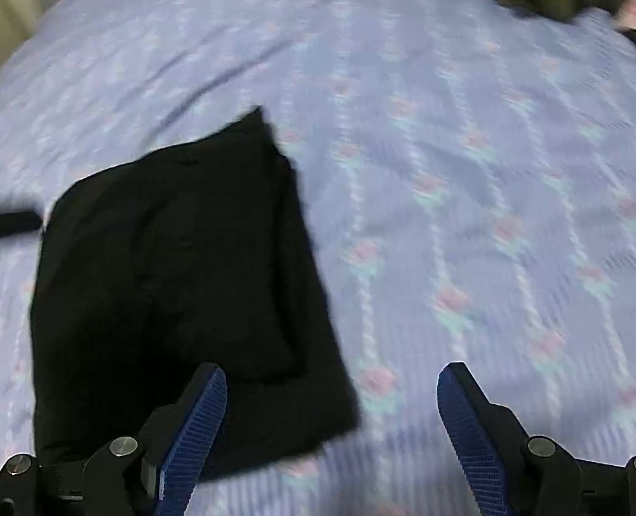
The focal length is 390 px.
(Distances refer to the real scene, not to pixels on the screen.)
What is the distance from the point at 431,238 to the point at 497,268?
0.047 metres

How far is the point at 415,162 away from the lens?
273 mm

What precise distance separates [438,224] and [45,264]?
351mm

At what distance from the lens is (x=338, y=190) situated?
0.914 feet

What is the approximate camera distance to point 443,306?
221 mm

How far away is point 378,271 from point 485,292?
6.8 cm

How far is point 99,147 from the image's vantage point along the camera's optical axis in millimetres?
394

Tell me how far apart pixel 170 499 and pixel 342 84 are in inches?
13.53

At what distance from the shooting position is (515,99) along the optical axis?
27.9 cm

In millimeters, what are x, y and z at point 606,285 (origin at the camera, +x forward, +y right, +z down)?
(197, 181, 18)

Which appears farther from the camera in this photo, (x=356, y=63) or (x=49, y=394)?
(x=356, y=63)

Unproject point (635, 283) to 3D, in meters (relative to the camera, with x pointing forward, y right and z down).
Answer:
(0.192, 0.205, 0.016)

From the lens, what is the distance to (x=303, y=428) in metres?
0.202

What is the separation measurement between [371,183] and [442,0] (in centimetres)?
29.6

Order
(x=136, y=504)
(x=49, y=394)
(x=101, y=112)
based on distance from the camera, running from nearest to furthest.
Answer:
(x=136, y=504) → (x=49, y=394) → (x=101, y=112)

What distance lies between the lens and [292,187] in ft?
0.948

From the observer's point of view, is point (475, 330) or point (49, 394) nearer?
point (475, 330)

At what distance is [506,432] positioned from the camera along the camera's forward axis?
0.248ft

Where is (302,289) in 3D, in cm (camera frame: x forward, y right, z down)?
(24.8, -1.0, 2.0)

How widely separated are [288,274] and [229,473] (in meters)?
0.132

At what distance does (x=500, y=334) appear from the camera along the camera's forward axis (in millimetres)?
204

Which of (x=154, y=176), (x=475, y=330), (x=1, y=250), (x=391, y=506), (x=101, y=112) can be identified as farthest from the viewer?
(x=101, y=112)

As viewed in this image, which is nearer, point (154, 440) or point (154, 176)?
point (154, 440)
